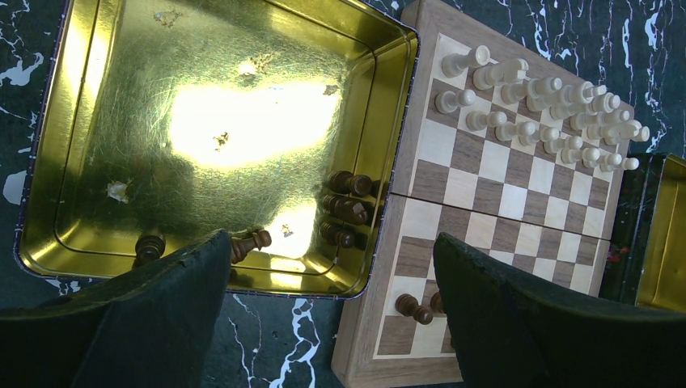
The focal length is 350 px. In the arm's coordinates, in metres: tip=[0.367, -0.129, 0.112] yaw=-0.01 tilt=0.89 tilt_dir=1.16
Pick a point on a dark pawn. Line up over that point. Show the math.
Dark pawn: pixel (408, 307)
Going straight down, the gripper lands at: (272, 214)
Gap right in the picture ≈ 0.091 m
Gap up in the picture ≈ -0.069 m
Picture right, in the arm's axes = (cos(yaw), sin(yaw)) = (cos(-0.01), sin(-0.01)) = (1.000, -0.010)
Picture up, in the arm's axes = (-sin(yaw), cos(yaw)) = (0.010, 1.000)
Move = gap right × picture right + gap up × picture up = 0.091 × (1.000, -0.010) + (-0.069) × (0.010, 1.000) = (0.090, -0.070) m
Goal = tip + move = (0.367, -0.129) + (0.090, -0.070) = (0.457, -0.199) m
Length of the move = √(0.090² + (-0.070)²) = 0.114 m
Lined up before moving (within 0.02 m)? 0.114 ≥ 0.02, so no
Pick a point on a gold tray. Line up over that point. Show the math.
Gold tray: pixel (222, 99)
Going straight down, the gripper lands at: (272, 214)
Gap right in the picture ≈ -0.031 m
Gap up in the picture ≈ 0.073 m
Picture right, in the arm's axes = (cos(yaw), sin(yaw)) = (cos(-0.01), sin(-0.01)) = (1.000, -0.010)
Picture up, in the arm's axes = (-sin(yaw), cos(yaw)) = (0.010, 1.000)
Move = gap right × picture right + gap up × picture up = -0.031 × (1.000, -0.010) + 0.073 × (0.010, 1.000) = (-0.030, 0.073) m
Goal = tip + move = (0.367, -0.129) + (-0.030, 0.073) = (0.337, -0.056) m
Length of the move = √((-0.030)² + 0.073²) = 0.079 m
Lined up before moving (within 0.02 m)? 0.079 ≥ 0.02, so no
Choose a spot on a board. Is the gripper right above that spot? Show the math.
Board: pixel (484, 189)
Going straight down, the gripper lands at: (272, 214)
Gap right in the picture ≈ 0.168 m
Gap up in the picture ≈ 0.015 m
Picture right, in the arm's axes = (cos(yaw), sin(yaw)) = (cos(-0.01), sin(-0.01)) = (1.000, -0.010)
Picture up, in the arm's axes = (-sin(yaw), cos(yaw)) = (0.010, 1.000)
Move = gap right × picture right + gap up × picture up = 0.168 × (1.000, -0.010) + 0.015 × (0.010, 1.000) = (0.168, 0.013) m
Goal = tip + move = (0.367, -0.129) + (0.168, 0.013) = (0.535, -0.116) m
Length of the move = √(0.168² + 0.013²) = 0.169 m
Lined up (within 0.02 m)? 0.169 ≥ 0.02, so no
